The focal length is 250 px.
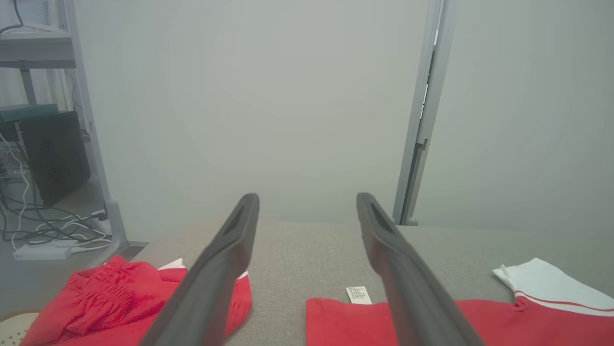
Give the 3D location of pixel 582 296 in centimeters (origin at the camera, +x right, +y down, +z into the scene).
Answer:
(37.1, 16.7, 30.8)

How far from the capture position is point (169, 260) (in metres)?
0.38

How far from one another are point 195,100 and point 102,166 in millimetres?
376

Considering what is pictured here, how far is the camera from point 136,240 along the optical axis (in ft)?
2.85

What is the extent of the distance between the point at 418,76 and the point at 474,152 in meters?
0.28

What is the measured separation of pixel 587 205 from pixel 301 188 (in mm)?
904

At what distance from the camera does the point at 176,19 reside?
61.2cm

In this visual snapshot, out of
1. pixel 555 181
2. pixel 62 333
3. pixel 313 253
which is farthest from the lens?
pixel 555 181

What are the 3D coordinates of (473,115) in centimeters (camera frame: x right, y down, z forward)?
(47.6, -16.3, 68.8)

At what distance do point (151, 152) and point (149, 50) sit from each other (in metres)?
0.28

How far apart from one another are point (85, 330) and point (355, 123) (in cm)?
65.6

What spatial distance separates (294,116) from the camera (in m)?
0.70

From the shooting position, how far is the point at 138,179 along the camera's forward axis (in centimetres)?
77.1

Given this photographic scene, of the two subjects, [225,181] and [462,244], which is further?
[225,181]

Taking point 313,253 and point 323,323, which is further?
point 313,253

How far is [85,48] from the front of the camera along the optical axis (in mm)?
636

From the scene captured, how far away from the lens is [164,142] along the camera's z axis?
0.72 metres

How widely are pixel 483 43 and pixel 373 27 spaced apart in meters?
0.30

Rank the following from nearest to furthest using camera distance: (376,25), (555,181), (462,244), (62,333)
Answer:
1. (62,333)
2. (462,244)
3. (376,25)
4. (555,181)

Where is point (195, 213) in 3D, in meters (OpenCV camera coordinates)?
(-0.362, 0.131, 0.809)

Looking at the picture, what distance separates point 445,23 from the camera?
0.62 meters

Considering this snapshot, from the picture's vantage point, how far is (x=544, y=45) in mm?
613
